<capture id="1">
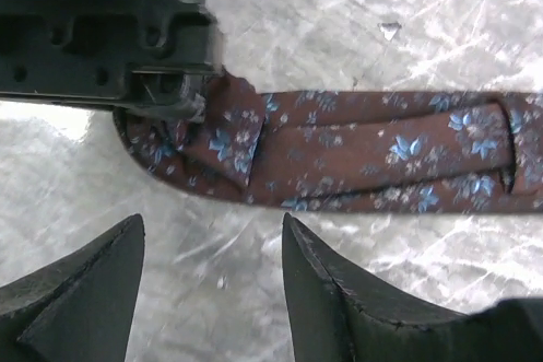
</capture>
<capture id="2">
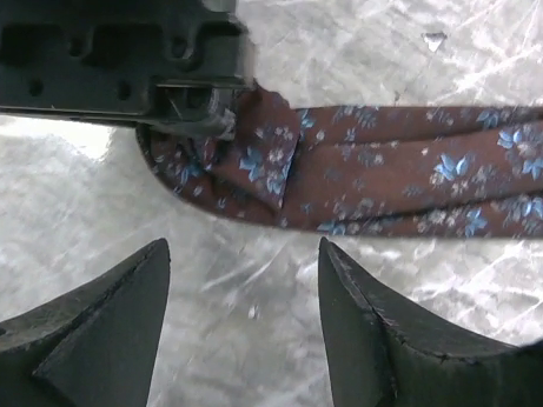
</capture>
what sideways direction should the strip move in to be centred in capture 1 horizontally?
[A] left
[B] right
A
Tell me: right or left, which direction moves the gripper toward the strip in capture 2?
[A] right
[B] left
A
